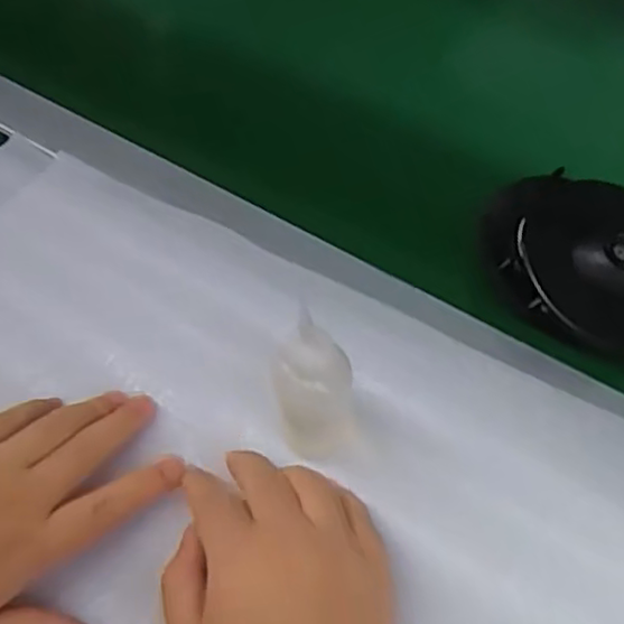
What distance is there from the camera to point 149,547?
344mm

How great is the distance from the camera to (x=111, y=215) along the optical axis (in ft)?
1.455

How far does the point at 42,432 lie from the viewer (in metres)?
0.349

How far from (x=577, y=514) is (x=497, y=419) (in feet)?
0.178

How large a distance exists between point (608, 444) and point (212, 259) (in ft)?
0.746

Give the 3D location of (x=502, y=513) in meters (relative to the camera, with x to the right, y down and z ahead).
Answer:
(0.087, 0.092, 0.348)

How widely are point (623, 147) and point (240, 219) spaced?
0.465m

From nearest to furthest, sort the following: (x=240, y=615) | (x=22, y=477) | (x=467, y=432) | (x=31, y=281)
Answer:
1. (x=240, y=615)
2. (x=22, y=477)
3. (x=467, y=432)
4. (x=31, y=281)

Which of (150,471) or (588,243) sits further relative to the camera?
(588,243)

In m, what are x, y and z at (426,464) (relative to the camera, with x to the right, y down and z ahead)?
(0.055, 0.074, 0.365)

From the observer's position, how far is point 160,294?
1.346 ft

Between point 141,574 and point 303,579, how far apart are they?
9.2 cm

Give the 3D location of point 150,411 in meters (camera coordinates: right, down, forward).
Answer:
(-0.085, 0.052, 0.386)

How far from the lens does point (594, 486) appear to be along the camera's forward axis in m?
0.344

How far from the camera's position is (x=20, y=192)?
461 millimetres

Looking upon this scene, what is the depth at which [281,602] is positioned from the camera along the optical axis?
0.956 ft

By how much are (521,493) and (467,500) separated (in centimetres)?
2.5

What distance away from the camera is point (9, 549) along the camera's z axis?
0.315 m

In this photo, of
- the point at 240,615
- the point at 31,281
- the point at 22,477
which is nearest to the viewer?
the point at 240,615

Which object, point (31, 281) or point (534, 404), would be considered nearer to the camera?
point (534, 404)

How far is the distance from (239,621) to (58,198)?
0.283 m

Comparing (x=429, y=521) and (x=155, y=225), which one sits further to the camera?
(x=155, y=225)

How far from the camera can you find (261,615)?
0.292 metres
